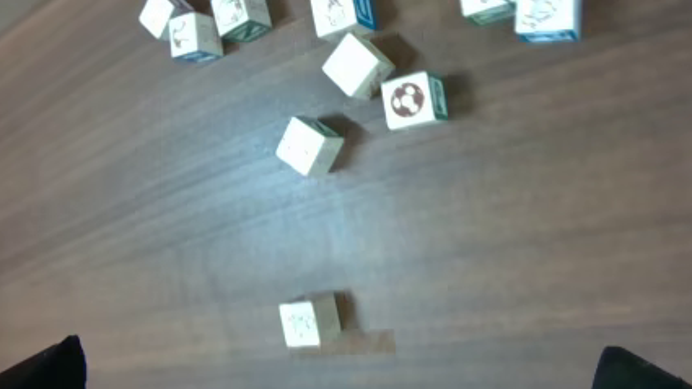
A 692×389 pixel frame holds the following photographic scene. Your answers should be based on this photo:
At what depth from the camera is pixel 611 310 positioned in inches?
11.87

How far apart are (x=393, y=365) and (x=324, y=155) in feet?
0.502

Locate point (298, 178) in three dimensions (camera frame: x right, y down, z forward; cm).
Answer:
(-3.6, -1.3, 39.7)

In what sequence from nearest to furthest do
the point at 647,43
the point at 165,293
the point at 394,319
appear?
the point at 647,43, the point at 394,319, the point at 165,293

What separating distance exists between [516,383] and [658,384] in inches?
10.77

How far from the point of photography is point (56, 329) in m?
0.562

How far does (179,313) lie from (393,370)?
0.206 m

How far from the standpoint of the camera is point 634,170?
0.291 meters

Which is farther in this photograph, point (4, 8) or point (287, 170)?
point (4, 8)

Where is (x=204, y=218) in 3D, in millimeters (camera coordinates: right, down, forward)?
(-120, 20, 446)

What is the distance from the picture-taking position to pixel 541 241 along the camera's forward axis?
0.317 metres

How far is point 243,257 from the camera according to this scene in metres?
0.429

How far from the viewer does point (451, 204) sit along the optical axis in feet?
1.123

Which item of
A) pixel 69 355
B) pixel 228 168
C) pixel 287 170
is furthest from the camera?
pixel 228 168

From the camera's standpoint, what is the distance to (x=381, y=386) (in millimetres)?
376

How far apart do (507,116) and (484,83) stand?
0.082 ft

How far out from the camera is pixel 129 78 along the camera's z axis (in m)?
0.481

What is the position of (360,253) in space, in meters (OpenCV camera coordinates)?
(0.010, 0.041, 0.377)

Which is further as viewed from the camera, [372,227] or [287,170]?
[287,170]

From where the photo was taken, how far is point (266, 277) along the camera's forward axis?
419 mm

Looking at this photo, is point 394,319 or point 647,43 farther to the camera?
point 394,319

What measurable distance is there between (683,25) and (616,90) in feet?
0.146

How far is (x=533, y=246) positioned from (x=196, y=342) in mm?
298
